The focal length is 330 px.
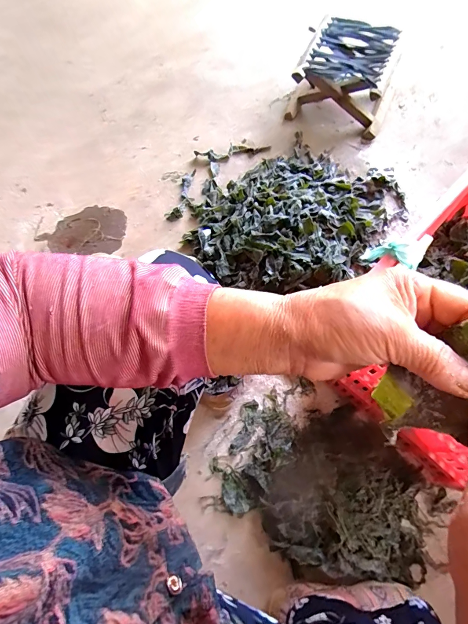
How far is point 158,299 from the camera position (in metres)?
0.197

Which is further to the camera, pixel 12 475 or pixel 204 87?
pixel 204 87

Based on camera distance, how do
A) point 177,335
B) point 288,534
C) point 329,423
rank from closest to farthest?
point 177,335
point 288,534
point 329,423

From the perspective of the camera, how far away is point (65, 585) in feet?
0.587

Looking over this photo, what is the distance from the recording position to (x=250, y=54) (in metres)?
1.072

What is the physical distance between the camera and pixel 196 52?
3.404ft

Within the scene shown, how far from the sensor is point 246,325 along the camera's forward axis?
0.191 m

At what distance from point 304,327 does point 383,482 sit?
52.3 centimetres

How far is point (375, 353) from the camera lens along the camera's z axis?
169mm

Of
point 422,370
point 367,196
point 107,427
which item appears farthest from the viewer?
point 367,196

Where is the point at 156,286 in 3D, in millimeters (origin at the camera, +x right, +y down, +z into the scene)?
(-47, -15, 199)

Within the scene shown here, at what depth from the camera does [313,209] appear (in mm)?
698

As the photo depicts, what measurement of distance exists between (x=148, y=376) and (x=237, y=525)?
488mm

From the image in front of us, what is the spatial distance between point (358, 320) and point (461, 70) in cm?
126.0

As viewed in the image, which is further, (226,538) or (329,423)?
(329,423)

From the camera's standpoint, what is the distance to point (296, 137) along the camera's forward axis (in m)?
0.923

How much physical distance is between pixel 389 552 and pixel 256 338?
0.562 m

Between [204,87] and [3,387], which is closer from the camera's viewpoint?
[3,387]

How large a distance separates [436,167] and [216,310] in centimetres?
90.5

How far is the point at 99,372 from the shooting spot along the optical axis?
0.705 feet

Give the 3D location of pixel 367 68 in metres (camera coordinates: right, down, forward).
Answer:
(0.331, -0.603, 0.816)

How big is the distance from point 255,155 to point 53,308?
83.5 cm

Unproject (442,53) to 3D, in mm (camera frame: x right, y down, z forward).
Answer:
(655, -811, 1033)
